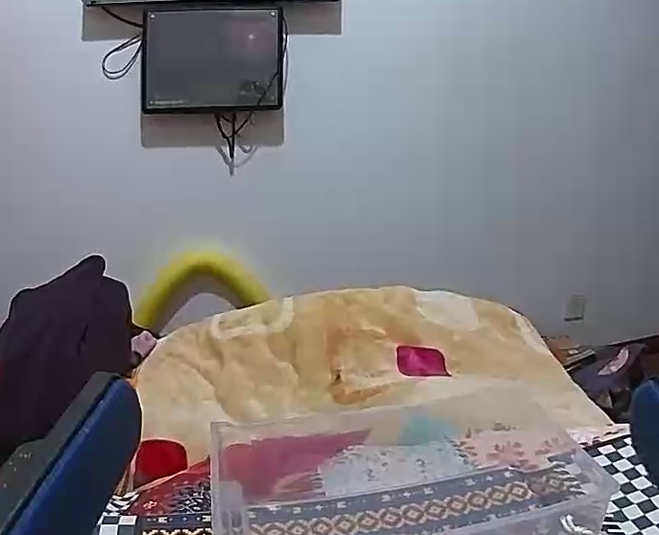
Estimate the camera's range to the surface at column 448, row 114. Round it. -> 1.8 meters
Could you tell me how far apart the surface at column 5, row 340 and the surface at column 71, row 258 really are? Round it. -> 0.7 meters
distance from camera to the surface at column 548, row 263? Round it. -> 1.9 meters
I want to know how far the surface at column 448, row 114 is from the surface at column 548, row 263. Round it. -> 0.6 meters
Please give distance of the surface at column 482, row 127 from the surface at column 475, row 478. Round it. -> 1.5 meters
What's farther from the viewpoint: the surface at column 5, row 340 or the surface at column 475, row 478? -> The surface at column 5, row 340
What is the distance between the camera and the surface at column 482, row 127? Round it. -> 1.8 meters
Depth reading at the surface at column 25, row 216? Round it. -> 1.6 meters
